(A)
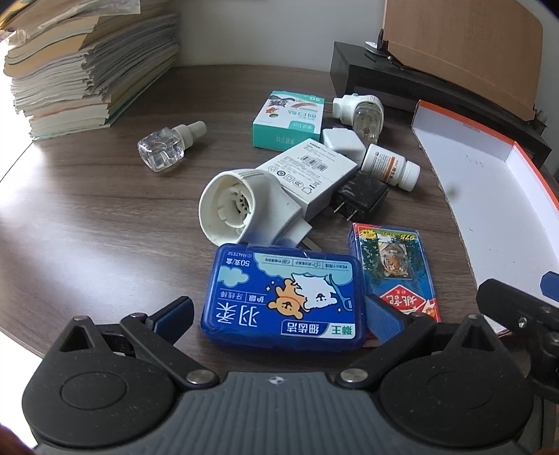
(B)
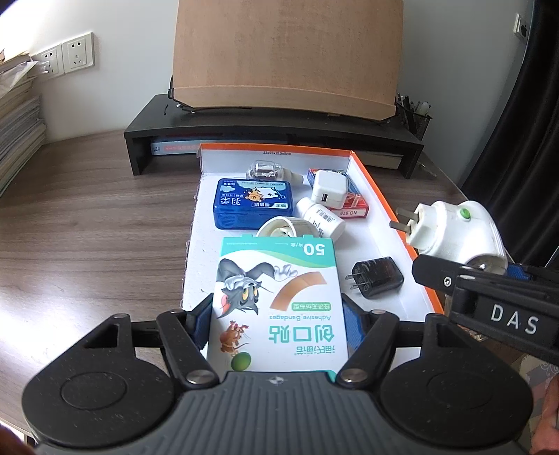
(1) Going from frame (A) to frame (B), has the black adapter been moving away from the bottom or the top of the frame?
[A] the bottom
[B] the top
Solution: [B] the top
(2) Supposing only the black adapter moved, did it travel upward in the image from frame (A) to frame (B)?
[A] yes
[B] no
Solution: [B] no
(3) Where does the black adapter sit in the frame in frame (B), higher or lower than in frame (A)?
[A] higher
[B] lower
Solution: [B] lower
